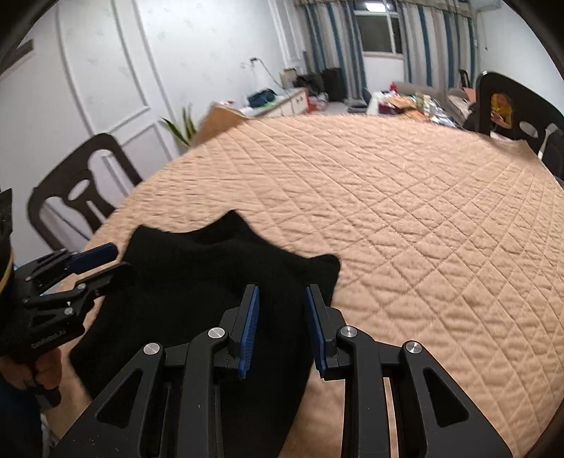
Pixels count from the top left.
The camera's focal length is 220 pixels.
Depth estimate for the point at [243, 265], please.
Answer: ~14.5 centimetres.
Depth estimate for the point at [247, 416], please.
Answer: ~9.1 centimetres.
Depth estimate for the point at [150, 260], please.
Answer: ~16.2 centimetres.
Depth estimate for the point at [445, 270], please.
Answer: ~13.6 centimetres.
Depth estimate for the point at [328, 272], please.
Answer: ~14.3 centimetres.
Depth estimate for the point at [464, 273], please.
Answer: ~12.8 centimetres.
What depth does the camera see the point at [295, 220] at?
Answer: ~21.1 centimetres.
